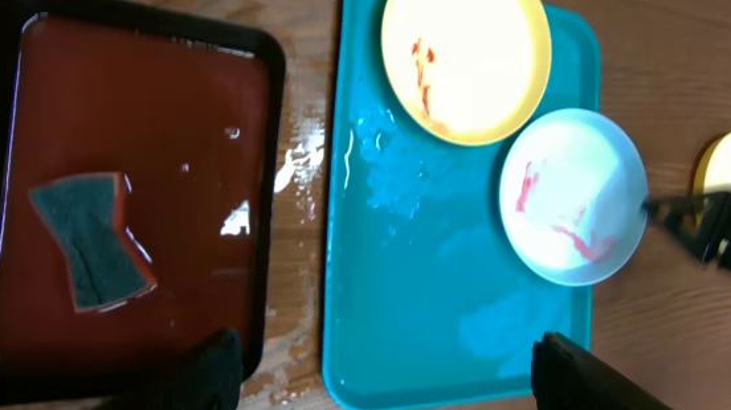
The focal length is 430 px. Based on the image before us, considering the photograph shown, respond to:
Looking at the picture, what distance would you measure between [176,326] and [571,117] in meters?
0.426

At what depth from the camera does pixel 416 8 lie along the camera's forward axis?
39.7 cm

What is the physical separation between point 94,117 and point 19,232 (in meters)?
0.094

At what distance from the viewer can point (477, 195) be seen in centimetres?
43.4

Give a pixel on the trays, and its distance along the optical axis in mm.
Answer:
(359, 224), 394 mm

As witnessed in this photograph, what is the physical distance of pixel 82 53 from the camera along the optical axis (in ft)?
1.054

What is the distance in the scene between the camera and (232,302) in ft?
1.171

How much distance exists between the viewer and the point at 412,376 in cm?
41.3

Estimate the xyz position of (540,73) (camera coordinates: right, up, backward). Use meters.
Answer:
(0.184, 0.138, -0.437)

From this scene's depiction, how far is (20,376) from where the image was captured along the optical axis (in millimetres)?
312

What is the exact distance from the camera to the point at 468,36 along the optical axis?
42.2 centimetres

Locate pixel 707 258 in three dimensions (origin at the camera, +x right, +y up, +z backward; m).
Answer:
(0.282, -0.044, -0.336)

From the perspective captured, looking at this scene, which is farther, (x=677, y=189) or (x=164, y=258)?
(x=677, y=189)

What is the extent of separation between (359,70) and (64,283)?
0.938 feet

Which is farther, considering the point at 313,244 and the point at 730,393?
the point at 730,393

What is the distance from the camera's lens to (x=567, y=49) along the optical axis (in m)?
0.471

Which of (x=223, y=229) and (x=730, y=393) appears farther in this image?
(x=730, y=393)

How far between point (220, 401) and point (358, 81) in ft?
1.119

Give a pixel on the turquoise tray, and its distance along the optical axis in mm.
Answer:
[415,288], 413 mm
